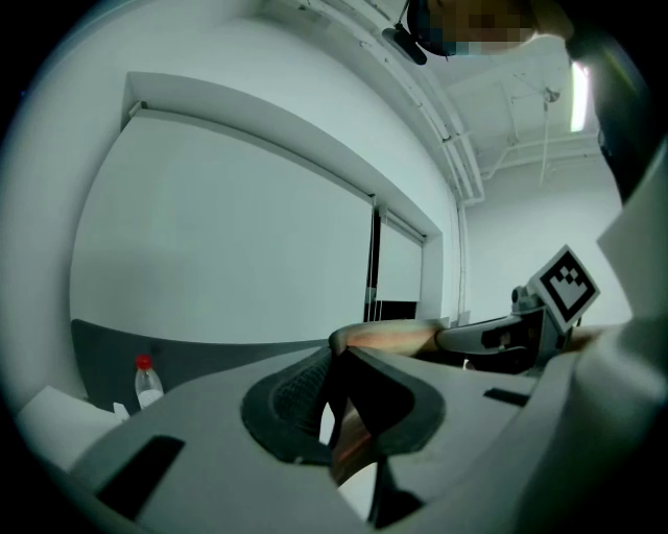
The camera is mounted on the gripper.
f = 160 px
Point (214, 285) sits 424 millimeters from the camera.
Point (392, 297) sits 1079 millimeters from the camera.
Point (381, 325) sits 139 millimeters from the camera.
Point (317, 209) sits 670 millimeters from the camera.
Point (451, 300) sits 1381 millimeters from the camera.
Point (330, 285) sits 692 millimeters from the camera.
